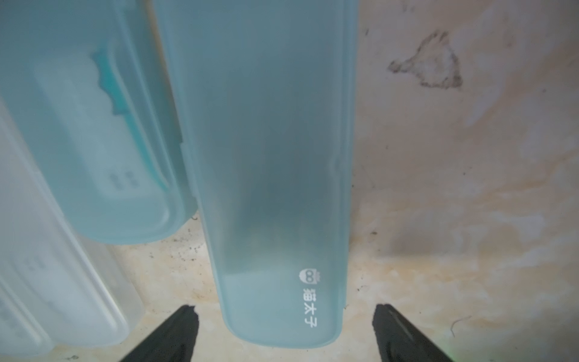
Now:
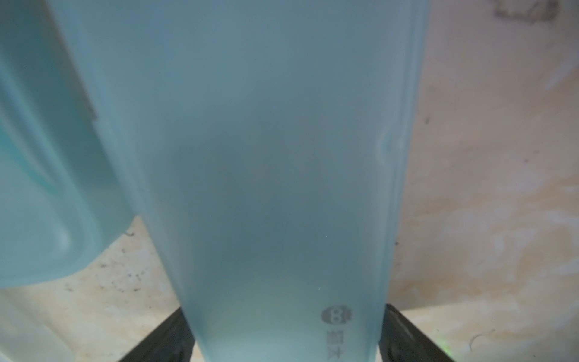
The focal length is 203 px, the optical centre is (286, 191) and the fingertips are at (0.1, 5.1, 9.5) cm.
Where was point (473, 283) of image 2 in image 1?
[442, 270]
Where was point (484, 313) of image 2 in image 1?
[458, 299]
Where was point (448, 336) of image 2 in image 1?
[430, 320]
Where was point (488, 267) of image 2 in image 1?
[452, 256]
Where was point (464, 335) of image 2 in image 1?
[445, 319]
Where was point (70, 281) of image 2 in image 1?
[152, 250]
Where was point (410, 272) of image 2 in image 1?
[389, 257]
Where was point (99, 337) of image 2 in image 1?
[163, 296]
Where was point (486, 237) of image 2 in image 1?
[446, 231]
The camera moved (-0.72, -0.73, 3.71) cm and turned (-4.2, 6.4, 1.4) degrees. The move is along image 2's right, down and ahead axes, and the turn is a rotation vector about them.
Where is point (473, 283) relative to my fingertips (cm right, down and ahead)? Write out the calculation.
In image 1: (442, 270)
Lens distortion: small
Without the rotation = (442, 270) rotated by (4.2, -6.4, -1.4) degrees = (407, 245)
Parallax in x = 407 - 473 = -66 px
Pixels from centre = 407 - 286 = 121 px
Depth = (focal length * move right - pixels from centre * move ahead) / parallax = (203 * (-0.72) - 121 * 3.71) / (-66) = (-146.16 - 448.91) / (-66) = -595.07 / (-66) = 9.0 cm
Right of the camera ~ 8.3 cm
Down from the camera ~ 3.8 cm
Offset = (right, down, depth) - fingertips = (8.3, 3.8, 9.0) - (0.1, 5.1, 9.5) = (8.2, -1.3, -0.5) cm
Is that point where the fingertips would close? no
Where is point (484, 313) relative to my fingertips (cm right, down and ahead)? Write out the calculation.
In image 1: (458, 299)
Lens distortion: small
Without the rotation = (458, 299) rotated by (4.2, -6.4, -1.4) degrees = (420, 269)
Parallax in x = 420 - 484 = -64 px
Pixels from centre = 420 - 286 = 134 px
Depth = (focal length * move right - pixels from centre * move ahead) / parallax = (203 * (-0.72) - 134 * 3.71) / (-64) = (-146.16 - 497.14) / (-64) = -643.3 / (-64) = 10.1 cm
Right of the camera ~ 9.9 cm
Down from the camera ~ 5.7 cm
Offset = (right, down, depth) - fingertips = (9.9, 5.7, 10.1) - (0.1, 5.1, 9.5) = (9.8, 0.6, 0.6) cm
Is that point where the fingertips would close? no
